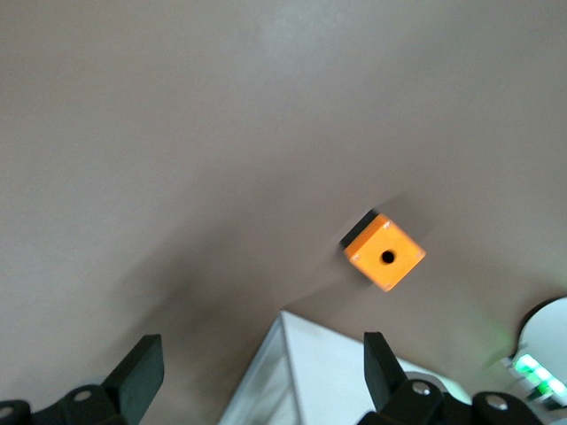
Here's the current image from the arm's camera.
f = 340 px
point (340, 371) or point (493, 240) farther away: point (493, 240)
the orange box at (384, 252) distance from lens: 18.5 inches
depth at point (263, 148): 18.4 inches
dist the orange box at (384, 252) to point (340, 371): 6.6 inches
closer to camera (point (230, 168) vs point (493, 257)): point (230, 168)
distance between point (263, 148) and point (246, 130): 1.3 inches
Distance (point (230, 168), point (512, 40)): 16.3 inches
